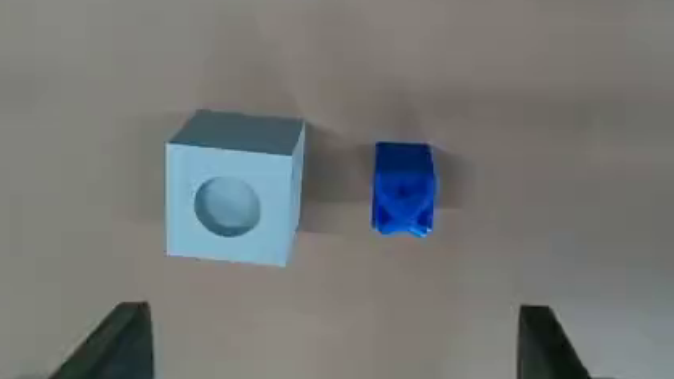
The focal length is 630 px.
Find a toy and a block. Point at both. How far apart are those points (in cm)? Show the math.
Toy: pixel (401, 188), depth ≈ 45.5 cm
Block: pixel (235, 211), depth ≈ 46.8 cm
Gap in the image plane ≈ 12.6 cm
Depth gap = 46.8 − 45.5 = 1.3 cm
Distance = √(gap in the image plane² + depth gap²) = √(12.6² + 1.3²) = 12.7 cm
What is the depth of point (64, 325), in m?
0.578
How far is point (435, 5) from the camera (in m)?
0.484
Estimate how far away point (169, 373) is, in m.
0.592
